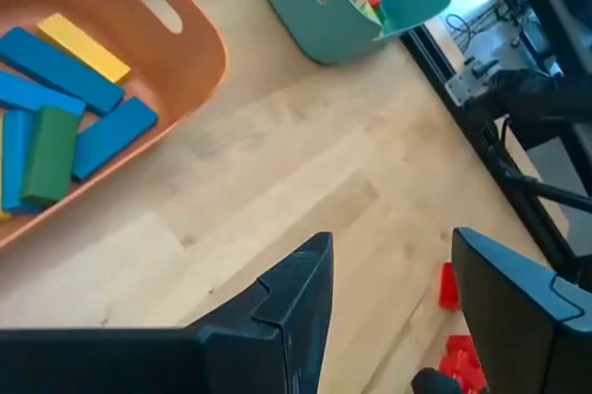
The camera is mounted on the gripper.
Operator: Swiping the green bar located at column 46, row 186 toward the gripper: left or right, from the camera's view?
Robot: right
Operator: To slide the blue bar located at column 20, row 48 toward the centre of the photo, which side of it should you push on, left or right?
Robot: left
